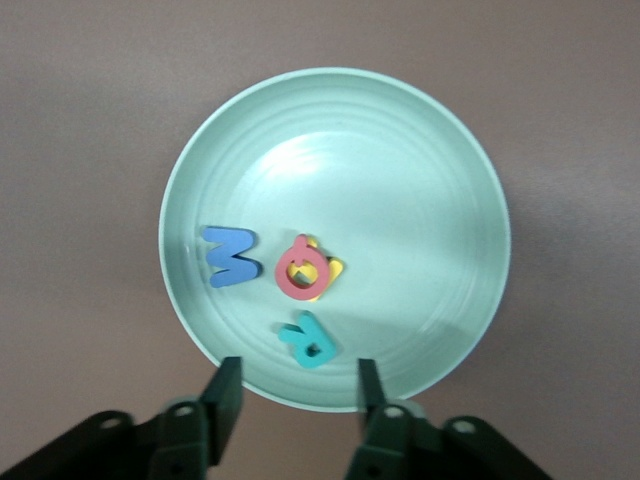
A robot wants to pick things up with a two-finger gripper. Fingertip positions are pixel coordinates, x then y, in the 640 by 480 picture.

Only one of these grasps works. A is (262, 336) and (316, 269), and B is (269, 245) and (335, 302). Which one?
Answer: B

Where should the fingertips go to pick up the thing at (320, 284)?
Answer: [[269, 244], [340, 300]]

